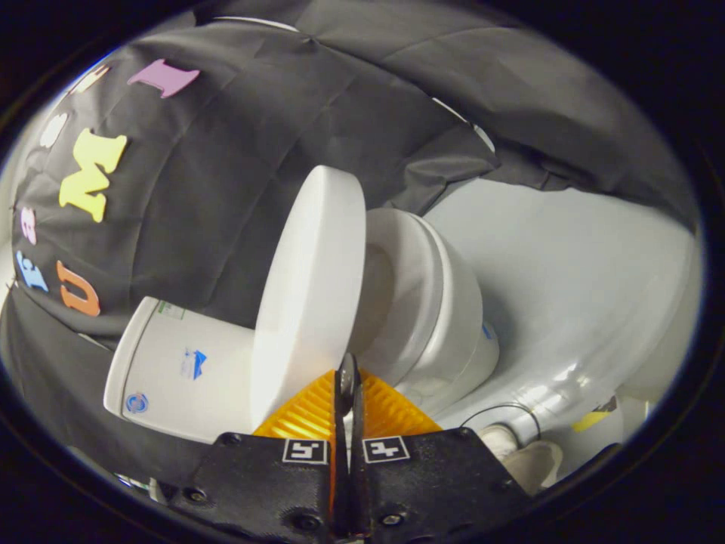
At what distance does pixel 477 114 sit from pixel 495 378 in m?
0.889

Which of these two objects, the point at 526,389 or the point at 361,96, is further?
the point at 361,96

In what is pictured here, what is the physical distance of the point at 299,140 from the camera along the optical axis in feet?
2.386

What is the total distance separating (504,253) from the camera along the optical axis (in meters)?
0.612

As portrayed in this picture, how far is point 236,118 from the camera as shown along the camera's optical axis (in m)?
0.587

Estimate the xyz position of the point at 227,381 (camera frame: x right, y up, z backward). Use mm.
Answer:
(-283, -268, -410)

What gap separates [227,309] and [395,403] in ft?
4.051

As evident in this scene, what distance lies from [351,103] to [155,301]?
3.059ft

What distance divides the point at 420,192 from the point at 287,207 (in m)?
0.551

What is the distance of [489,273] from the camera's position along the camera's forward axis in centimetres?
62.4

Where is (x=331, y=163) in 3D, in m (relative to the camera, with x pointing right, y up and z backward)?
(-0.107, 0.465, -0.821)

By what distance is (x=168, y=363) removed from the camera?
1.106 ft

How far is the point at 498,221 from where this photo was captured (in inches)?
26.71

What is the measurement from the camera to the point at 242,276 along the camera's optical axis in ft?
3.331

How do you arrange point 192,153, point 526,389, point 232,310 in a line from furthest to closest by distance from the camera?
point 232,310 > point 192,153 > point 526,389

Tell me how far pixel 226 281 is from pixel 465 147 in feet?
4.078

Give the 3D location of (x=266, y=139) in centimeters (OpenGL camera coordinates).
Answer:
(-33.0, 54.3, -68.8)

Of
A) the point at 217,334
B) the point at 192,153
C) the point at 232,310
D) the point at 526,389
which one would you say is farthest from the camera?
the point at 232,310

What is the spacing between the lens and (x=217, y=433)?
0.282 m

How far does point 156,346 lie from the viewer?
348 millimetres

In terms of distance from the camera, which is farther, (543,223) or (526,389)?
(543,223)

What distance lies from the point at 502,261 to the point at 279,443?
703 millimetres
